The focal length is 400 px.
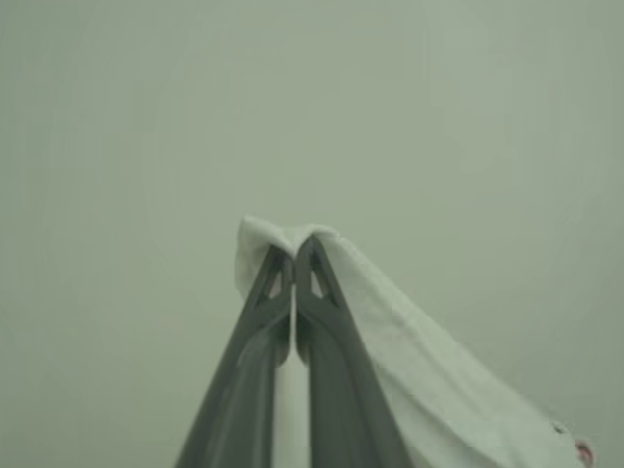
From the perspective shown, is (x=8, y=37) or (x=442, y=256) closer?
(x=8, y=37)

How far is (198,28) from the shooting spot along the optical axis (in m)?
0.355

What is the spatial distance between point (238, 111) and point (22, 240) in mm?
208

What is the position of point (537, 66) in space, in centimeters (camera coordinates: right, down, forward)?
(31.6, -23.5, 55.7)

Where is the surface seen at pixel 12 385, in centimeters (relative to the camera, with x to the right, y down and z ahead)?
(-17.1, 8.8, 21.9)

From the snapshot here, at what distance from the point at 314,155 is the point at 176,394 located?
0.798ft

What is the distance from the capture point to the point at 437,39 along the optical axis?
485 millimetres

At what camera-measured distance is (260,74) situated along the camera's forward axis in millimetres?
376

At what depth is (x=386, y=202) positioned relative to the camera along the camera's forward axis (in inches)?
16.75

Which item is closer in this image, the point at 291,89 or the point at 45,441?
the point at 45,441

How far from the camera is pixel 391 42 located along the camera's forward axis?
0.455 meters

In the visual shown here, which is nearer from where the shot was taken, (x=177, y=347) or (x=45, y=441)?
(x=45, y=441)

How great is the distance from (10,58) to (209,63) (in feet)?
0.527

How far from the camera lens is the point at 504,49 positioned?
533 millimetres

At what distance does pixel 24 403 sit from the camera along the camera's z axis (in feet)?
0.723

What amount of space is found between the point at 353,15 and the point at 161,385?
1.361 feet

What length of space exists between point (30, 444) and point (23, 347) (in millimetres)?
55

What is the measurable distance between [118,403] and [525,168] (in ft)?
1.751

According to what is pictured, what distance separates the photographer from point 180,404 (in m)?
0.267

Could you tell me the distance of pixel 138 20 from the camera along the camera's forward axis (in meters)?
0.334

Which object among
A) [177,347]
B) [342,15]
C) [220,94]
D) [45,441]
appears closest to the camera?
[45,441]

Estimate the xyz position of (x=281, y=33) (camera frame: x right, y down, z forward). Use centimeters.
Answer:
(-3.1, -20.5, 39.3)

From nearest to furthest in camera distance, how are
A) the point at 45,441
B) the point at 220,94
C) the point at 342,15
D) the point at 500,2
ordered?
the point at 45,441
the point at 220,94
the point at 342,15
the point at 500,2
